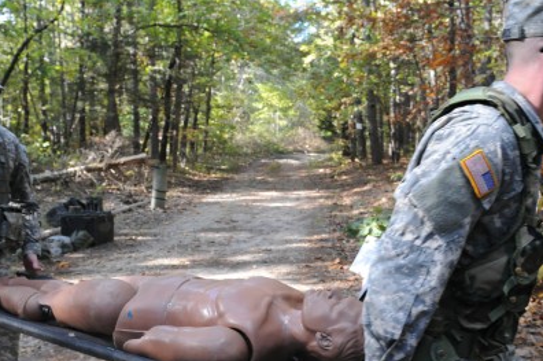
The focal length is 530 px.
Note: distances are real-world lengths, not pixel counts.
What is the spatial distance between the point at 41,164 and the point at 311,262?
34.9ft

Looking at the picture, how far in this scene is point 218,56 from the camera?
24.3 metres

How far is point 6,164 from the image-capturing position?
3.54 meters

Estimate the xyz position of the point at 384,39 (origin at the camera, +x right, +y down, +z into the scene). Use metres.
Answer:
(2.26, -2.79, 10.62)

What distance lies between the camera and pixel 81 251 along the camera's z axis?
27.0ft

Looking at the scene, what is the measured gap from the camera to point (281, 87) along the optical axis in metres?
36.1

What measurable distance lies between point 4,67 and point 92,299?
18702 millimetres

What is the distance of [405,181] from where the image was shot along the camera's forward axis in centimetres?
164

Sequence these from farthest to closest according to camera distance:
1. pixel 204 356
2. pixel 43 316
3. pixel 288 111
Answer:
pixel 288 111, pixel 43 316, pixel 204 356

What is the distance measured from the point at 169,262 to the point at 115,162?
23.5ft

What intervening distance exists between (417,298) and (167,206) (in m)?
11.8

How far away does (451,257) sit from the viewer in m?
1.49

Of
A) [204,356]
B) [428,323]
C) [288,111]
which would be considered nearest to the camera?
[428,323]

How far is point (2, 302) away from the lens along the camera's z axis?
10.8ft

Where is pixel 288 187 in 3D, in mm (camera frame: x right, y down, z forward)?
(606, 257, 18229)

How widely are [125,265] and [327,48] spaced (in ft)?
46.3

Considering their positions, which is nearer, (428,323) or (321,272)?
(428,323)

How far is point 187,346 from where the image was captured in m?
2.40

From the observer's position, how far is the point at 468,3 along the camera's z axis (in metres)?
9.06

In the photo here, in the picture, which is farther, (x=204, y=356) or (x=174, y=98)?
(x=174, y=98)

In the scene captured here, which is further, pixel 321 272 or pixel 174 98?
pixel 174 98

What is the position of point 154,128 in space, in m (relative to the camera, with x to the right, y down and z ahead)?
(-4.03, -1.77, 18.58)

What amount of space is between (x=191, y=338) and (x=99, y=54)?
51.3ft
